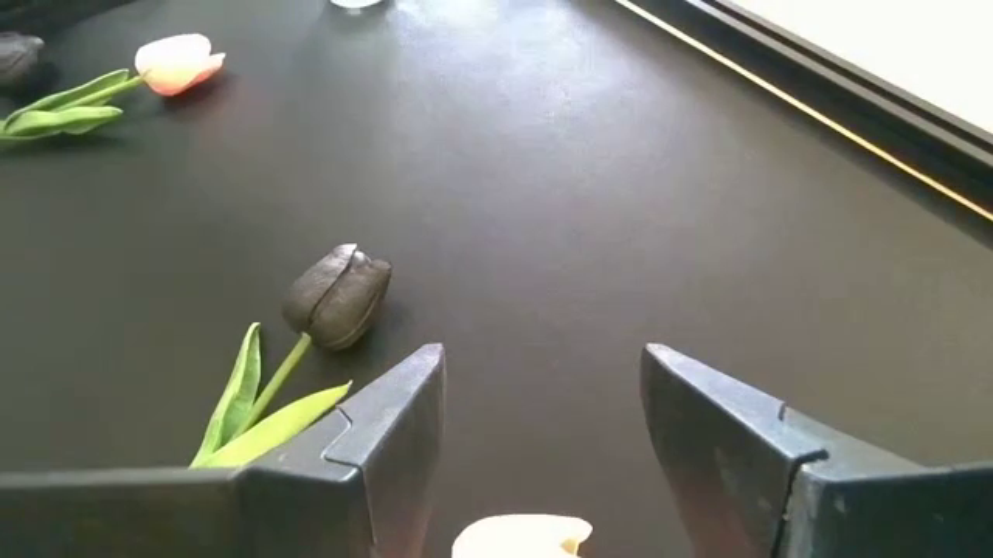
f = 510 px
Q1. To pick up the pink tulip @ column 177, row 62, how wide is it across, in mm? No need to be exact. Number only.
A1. 46

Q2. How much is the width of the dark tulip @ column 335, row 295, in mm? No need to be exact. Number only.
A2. 33

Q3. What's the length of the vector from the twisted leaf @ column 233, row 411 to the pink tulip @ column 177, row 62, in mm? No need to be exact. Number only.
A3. 237

